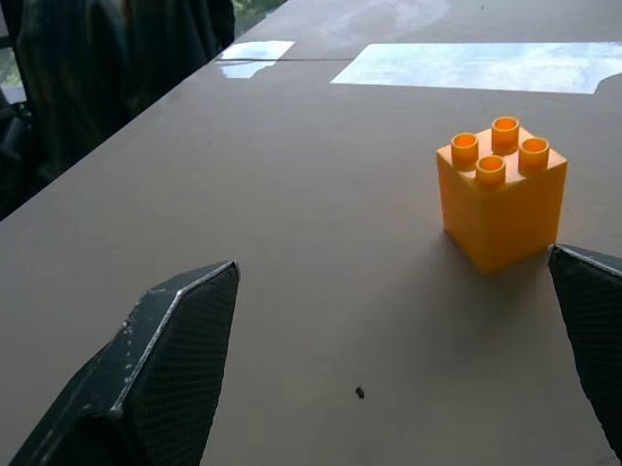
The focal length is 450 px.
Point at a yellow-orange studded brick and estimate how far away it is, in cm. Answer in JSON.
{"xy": [500, 191], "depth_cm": 15.7}
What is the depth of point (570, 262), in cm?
9.3
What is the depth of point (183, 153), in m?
0.33
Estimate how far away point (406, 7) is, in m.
0.46
